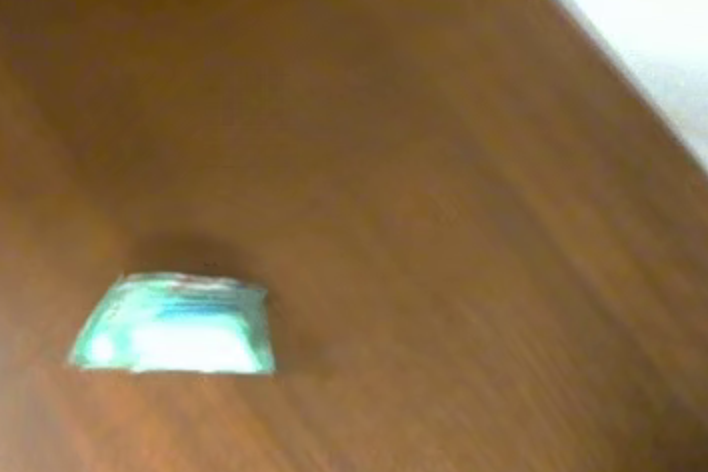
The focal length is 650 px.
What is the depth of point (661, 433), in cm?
48.7
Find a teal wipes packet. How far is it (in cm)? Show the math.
Position in the image: (175, 321)
Edges: (89, 320), (267, 325)
Apparent size = √((267 − 89)² + (325 − 320)²) = 178 px
Real size ≈ 11.6 cm
Depth = focal length × real size / apparent size = 650 × 11.6 / 178 = 42.4 cm
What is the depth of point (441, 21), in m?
0.540
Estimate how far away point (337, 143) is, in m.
0.506
